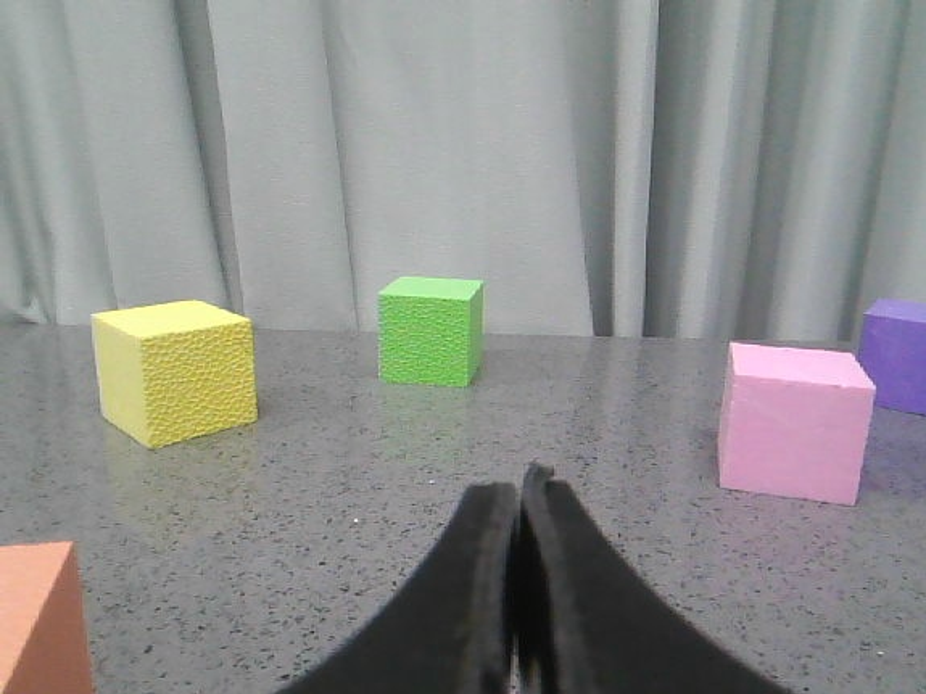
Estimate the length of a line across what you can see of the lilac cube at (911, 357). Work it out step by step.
True size ≈ 7.1 cm
Endpoints: (903, 410), (921, 303)
Size in the image = √((921 - 903)² + (410 - 303)²) = 109 px
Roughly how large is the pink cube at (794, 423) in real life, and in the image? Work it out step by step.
True size ≈ 7.5 cm
Endpoints: (785, 494), (804, 350)
Size in the image = √((804 - 785)² + (494 - 350)²) = 145 px
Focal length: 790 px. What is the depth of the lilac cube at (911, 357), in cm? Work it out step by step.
Depth = focal length × true size / size in the image = 790 × 7.1 / 109 = 51.5 cm
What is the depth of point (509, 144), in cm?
61.7
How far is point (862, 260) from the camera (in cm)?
71.0
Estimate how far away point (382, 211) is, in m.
0.63
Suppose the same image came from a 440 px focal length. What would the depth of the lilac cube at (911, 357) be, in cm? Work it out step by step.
Depth = focal length × true size / size in the image = 440 × 7.1 / 109 = 28.7 cm
